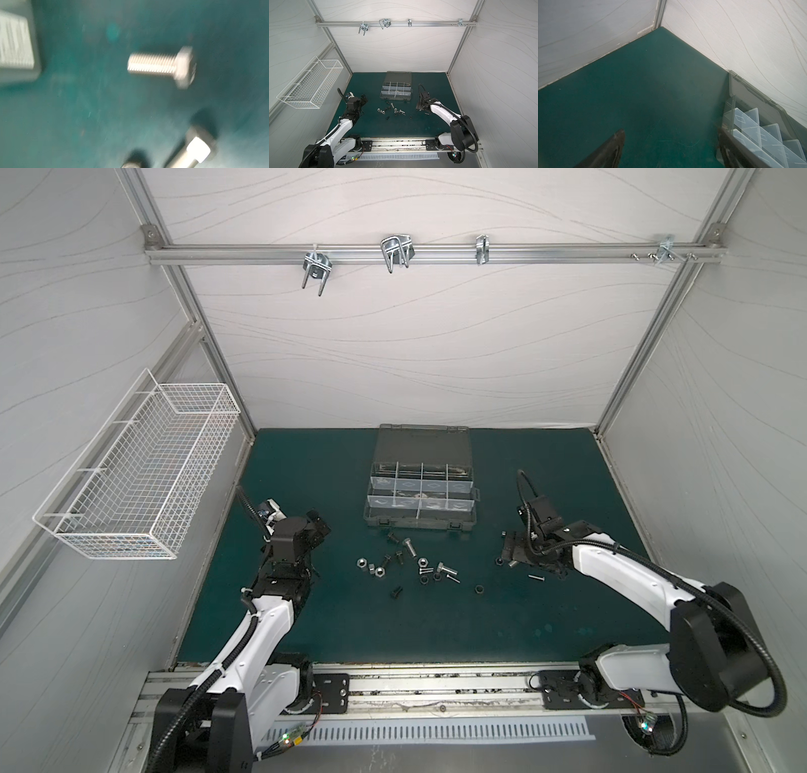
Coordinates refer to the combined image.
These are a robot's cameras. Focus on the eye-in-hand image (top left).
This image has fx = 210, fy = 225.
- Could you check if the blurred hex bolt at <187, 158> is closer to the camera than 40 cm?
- yes
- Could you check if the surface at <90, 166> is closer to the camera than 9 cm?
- no
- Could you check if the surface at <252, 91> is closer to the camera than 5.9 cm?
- no
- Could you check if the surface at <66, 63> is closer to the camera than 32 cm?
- yes
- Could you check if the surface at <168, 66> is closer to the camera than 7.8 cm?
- no
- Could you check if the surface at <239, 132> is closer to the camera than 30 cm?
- yes
